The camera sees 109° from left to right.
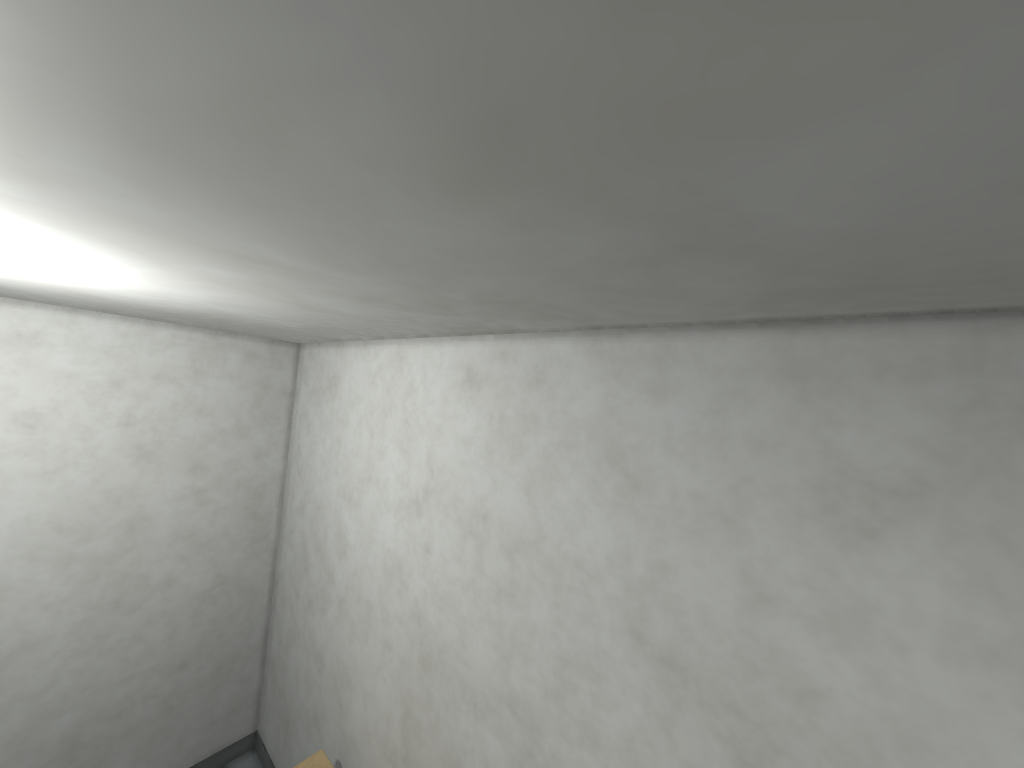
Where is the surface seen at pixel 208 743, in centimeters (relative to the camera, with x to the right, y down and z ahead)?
(-178.7, 211.7, 214.1)

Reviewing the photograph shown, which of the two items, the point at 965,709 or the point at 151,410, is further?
the point at 151,410

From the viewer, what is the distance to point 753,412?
2.560 ft

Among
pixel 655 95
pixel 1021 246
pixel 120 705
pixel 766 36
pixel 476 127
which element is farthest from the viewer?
pixel 120 705

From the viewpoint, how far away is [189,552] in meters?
2.03

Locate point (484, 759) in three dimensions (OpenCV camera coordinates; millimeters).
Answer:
(-88, 1199, 1161)

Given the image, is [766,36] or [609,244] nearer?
[766,36]

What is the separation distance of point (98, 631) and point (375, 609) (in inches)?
56.93

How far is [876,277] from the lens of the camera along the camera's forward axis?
1.628 ft

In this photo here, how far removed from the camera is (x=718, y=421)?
32.32 inches

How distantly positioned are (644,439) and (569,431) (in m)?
0.22

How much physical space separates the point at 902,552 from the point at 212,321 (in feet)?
7.82

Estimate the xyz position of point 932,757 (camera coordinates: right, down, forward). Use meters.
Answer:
(0.680, 0.604, 0.588)

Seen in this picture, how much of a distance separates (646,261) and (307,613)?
2.48 m

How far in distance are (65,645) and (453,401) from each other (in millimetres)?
2217

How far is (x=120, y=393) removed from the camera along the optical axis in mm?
1794

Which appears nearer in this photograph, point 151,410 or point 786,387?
point 786,387

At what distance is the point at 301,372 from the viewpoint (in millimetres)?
2354

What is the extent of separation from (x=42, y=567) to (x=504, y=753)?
217.9cm

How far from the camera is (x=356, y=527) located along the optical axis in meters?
1.77

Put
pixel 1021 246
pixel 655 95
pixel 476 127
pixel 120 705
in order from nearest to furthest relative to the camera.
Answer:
pixel 655 95 < pixel 476 127 < pixel 1021 246 < pixel 120 705

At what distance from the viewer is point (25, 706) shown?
162.3 centimetres

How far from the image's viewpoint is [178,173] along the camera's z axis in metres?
0.40
